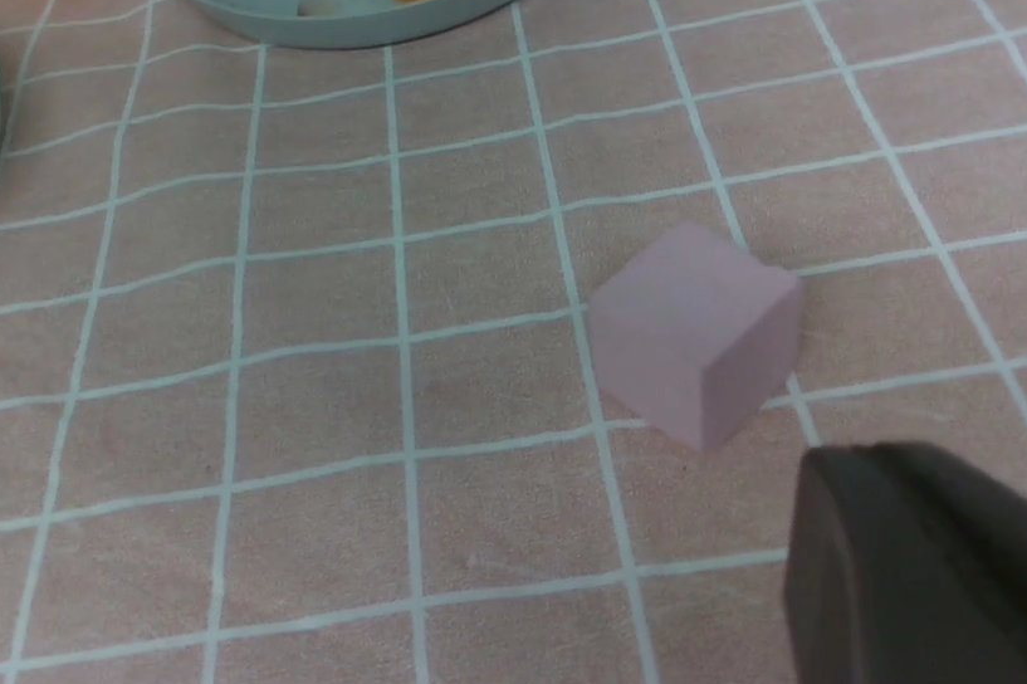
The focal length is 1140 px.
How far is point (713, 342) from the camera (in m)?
0.248
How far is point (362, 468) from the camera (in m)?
0.285
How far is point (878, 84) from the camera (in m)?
0.347
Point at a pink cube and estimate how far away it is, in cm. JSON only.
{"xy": [693, 313], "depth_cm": 25.5}
